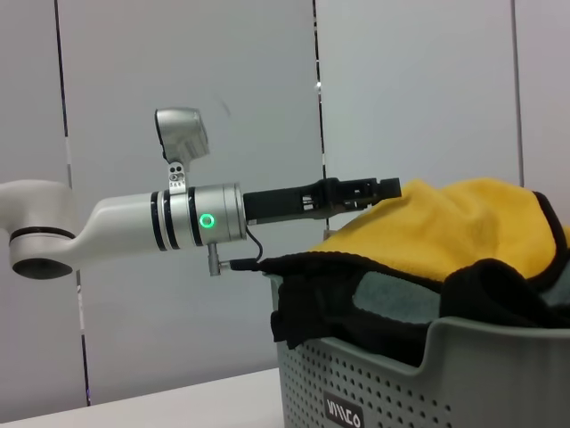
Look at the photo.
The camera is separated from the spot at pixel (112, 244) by 45.1 cm.
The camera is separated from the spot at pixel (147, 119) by 79.3 cm.
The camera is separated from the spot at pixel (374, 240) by 48.6 cm.
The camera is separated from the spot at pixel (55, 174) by 75.1 cm.
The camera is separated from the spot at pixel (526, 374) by 26.5 cm.
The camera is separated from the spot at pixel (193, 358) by 84.9 cm.
